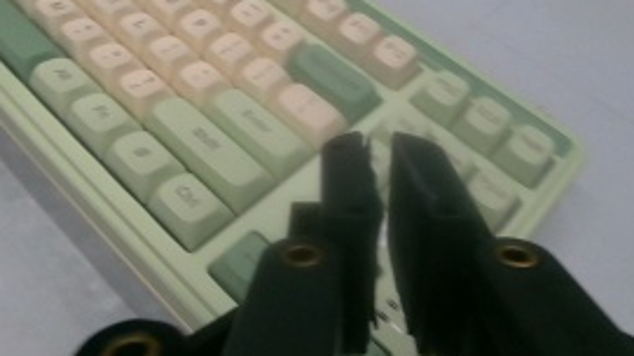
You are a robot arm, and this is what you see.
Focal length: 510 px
<question>the Ctrl key at (x=185, y=207) how wide
In meters, please. No need to be exact. Tell me briefly.</question>
<answer>Around 0.02 m across.</answer>
<question>How far is the Ctrl key at (x=185, y=207) to the keyboard at (x=169, y=62) (meters)? No need to be exact. Tell me briefly.</question>
<answer>About 0.07 m apart.</answer>
<question>Pick the farther one: the keyboard or the Ctrl key at (x=185, y=207). Tell me briefly.</question>
<answer>The keyboard lies farther out.</answer>
